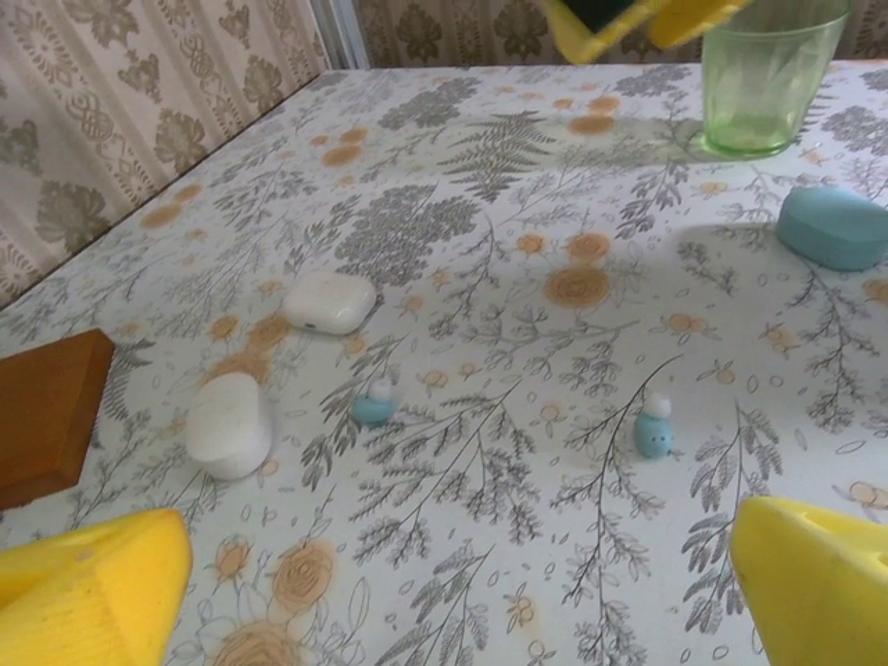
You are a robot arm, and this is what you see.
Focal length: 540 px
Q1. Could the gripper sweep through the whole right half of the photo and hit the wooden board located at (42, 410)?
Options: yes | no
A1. no

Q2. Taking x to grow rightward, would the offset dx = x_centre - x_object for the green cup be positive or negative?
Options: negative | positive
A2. negative

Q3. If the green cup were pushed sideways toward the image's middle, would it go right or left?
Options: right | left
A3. left

